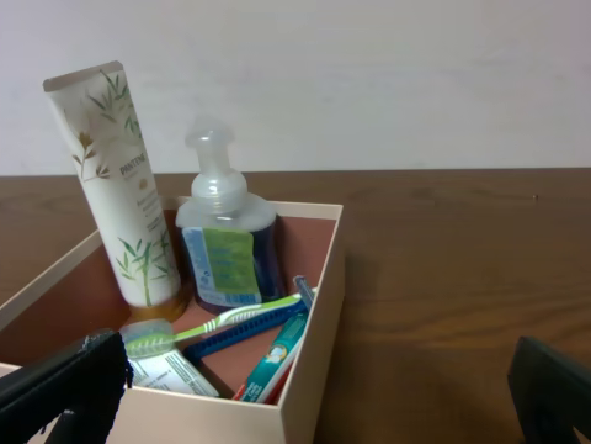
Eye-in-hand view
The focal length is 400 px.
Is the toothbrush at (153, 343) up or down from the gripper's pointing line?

You'd move down.

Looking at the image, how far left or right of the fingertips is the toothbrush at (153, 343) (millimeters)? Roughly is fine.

It's 112 millimeters left.

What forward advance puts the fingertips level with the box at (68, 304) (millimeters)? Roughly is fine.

About 164 millimeters, forward only.

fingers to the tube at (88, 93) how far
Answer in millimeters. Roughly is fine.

The gap is 249 millimeters.

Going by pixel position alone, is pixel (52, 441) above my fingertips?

No.

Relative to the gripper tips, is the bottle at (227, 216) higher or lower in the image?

The bottle at (227, 216) is higher in the image.

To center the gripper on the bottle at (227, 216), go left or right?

Left, I think.

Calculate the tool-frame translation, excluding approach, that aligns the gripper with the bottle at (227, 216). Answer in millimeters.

Shift 65 millimeters left and 49 millimeters down.

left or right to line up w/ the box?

I'm going with left.

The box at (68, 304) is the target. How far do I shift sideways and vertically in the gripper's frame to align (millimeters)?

Move 179 millimeters left and 104 millimeters down.

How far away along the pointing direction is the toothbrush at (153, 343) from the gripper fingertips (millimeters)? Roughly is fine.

143 millimeters from the fingertips.

